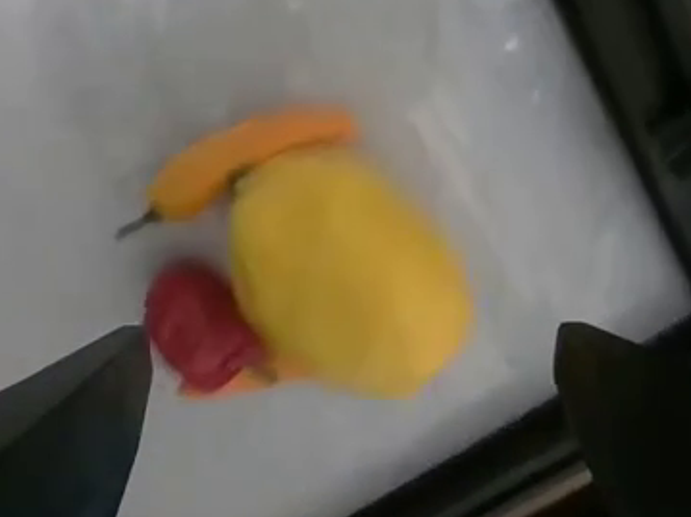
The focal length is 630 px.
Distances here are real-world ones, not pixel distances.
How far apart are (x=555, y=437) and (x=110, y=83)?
0.188 meters

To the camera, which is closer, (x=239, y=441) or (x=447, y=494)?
(x=239, y=441)

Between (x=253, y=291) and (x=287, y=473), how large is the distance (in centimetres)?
10.6

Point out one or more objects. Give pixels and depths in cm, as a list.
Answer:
- lemon (345, 273): 14.1 cm
- carrot stick (247, 150): 15.2 cm
- small red chilli (201, 325): 17.0 cm

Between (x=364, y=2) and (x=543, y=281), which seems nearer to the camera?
(x=364, y=2)

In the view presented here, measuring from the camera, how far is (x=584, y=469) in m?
0.236

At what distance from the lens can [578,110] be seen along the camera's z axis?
0.580 feet

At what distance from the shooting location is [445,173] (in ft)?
0.586

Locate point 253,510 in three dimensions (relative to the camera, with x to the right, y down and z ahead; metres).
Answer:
(-0.035, 0.093, 0.231)

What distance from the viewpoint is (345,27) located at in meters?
0.154

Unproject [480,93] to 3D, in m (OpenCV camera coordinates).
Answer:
(0.035, -0.044, 0.169)

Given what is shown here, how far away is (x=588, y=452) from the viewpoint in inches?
3.79

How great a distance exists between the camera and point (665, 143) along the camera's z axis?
0.165m

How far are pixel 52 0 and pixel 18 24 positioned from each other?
0.010 metres

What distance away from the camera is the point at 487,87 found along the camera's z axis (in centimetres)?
16.8

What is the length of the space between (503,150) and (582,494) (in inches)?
5.55

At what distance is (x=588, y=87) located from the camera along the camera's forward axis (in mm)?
174

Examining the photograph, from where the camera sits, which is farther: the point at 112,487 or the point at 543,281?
the point at 543,281
